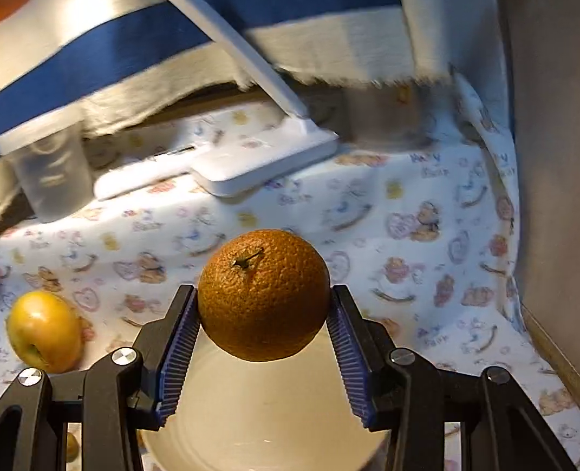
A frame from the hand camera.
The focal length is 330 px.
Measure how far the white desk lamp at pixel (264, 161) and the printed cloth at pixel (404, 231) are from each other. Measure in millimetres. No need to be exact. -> 142 millimeters
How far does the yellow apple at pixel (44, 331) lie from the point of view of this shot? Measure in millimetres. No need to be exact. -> 251 millimeters
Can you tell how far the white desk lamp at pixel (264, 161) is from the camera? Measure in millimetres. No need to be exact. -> 263 millimeters
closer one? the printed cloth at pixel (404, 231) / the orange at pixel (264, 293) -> The orange
